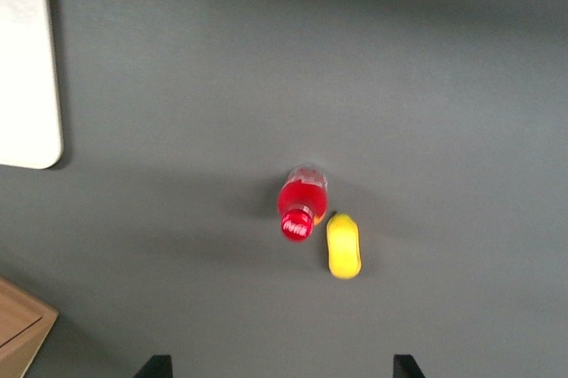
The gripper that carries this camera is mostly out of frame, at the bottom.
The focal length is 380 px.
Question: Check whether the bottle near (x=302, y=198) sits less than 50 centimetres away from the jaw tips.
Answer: yes

